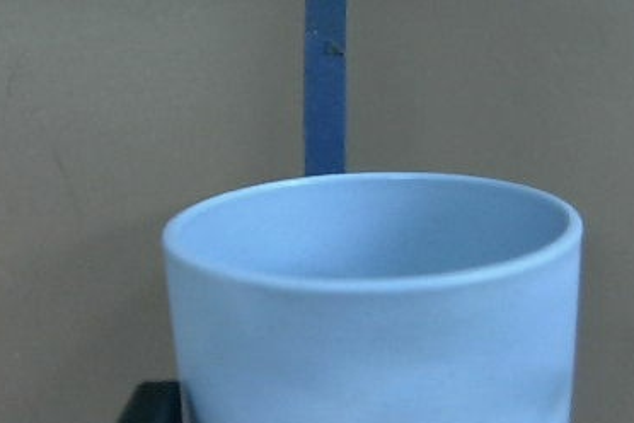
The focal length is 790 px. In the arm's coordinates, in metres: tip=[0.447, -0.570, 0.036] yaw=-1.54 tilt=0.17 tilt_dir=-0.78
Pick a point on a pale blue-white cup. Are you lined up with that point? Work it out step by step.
Pale blue-white cup: pixel (377, 321)
Spot straight below the gripper: (422, 395)
Gap right in the picture ≈ -0.012 m
Gap up in the picture ≈ 0.023 m
Picture right, in the arm's axes = (cos(yaw), sin(yaw)) = (cos(-1.54), sin(-1.54)) = (0.031, -1.000)
Picture up, in the arm's axes = (-sin(yaw), cos(yaw)) = (1.000, 0.031)
Move = gap right × picture right + gap up × picture up = -0.012 × (0.031, -1.000) + 0.023 × (1.000, 0.031) = (0.023, 0.013) m
Goal = tip + move = (0.447, -0.570) + (0.023, 0.013) = (0.470, -0.557) m
Length of the move = √(0.023² + 0.013²) = 0.026 m
Lined up (within 0.02 m)? 0.026 ≥ 0.02, so no
